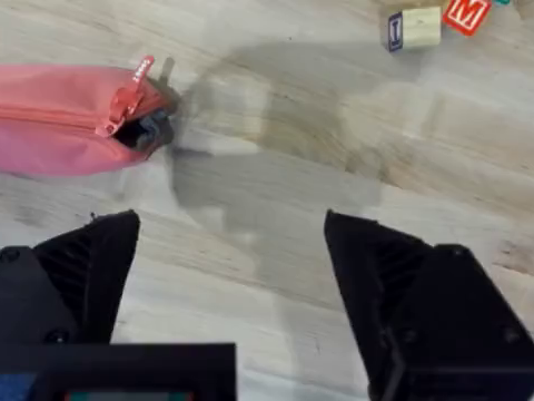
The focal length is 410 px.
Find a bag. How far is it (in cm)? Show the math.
Pixel: (60, 120)
Endpoints: (17, 65), (21, 172)
Apparent span = √((21 − 17)² + (172 − 65)²) = 107 px
Actual span ≈ 8.2 cm
Depth = focal length × actual span / apparent span = 410 × 8.2 / 107 = 31.4 cm
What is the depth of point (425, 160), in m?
0.375
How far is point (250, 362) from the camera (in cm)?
42.5
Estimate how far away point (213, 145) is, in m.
0.374
